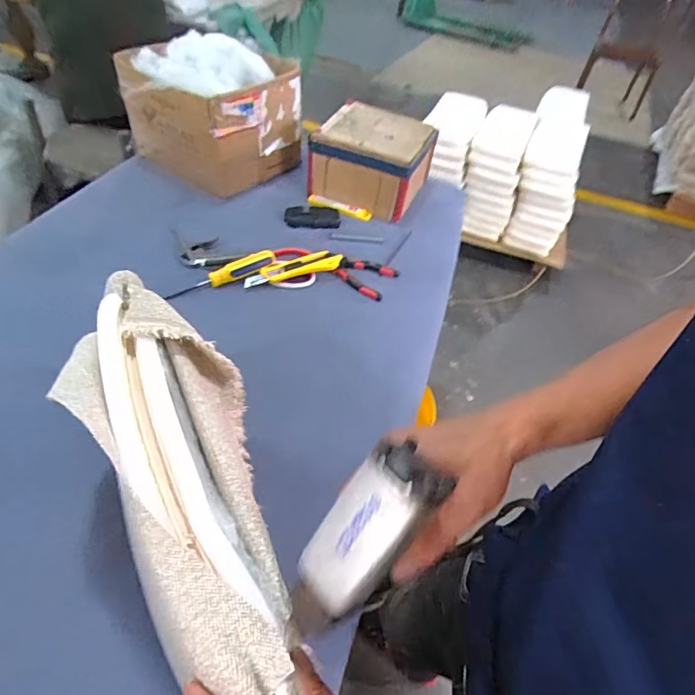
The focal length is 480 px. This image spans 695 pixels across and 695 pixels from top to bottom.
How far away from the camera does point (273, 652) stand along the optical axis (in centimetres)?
28.8

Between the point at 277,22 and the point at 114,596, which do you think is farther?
the point at 277,22

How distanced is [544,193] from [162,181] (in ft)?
4.94

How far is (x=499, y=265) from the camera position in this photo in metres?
2.12

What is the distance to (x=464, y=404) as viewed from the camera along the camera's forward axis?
1.59 m

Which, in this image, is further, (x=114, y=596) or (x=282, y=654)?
(x=114, y=596)

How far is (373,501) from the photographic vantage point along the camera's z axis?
0.821ft

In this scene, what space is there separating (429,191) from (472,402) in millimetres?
805

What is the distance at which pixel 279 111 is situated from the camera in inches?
38.24

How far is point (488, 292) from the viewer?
2.04 m

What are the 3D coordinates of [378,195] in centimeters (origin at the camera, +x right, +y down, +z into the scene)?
(6.4, -30.9, 96.8)

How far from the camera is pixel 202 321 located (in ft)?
2.49

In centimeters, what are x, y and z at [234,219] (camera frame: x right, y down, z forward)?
(-22.2, -25.2, 93.6)

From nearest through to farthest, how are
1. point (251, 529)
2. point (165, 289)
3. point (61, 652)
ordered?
point (251, 529), point (61, 652), point (165, 289)

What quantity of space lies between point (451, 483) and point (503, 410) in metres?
0.09

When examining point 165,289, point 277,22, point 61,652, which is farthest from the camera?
point 277,22

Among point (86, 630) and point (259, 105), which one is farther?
point (259, 105)

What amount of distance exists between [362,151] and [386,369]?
1.469ft

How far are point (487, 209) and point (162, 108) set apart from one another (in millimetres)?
1464

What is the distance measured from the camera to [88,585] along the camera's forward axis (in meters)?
0.46

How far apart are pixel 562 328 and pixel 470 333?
0.46 meters

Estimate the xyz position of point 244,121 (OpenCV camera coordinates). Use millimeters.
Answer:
(-203, -444, 934)

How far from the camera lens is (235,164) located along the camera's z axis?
0.96 meters
